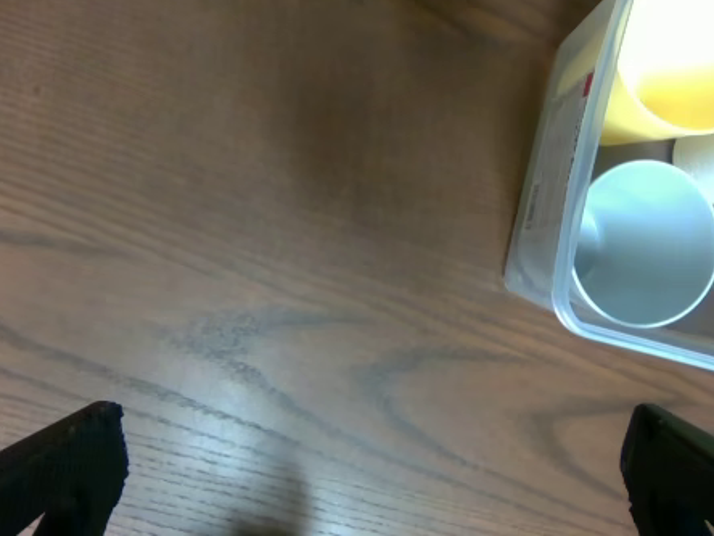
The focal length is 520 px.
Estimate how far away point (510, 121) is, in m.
0.32
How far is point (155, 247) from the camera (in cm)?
29.9
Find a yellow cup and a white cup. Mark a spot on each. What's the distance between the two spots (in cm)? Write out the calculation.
Yellow cup: pixel (693, 60), depth ~ 26.4 cm
White cup: pixel (647, 256), depth ~ 27.8 cm
Gap across the image ~ 10.2 cm
Depth gap = 27.8 - 26.4 = 1.4 cm
Total distance = sqrt(gap across the image**2 + depth gap**2) = sqrt(10.2**2 + 1.4**2) = 10.3 cm
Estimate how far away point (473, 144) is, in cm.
31.8
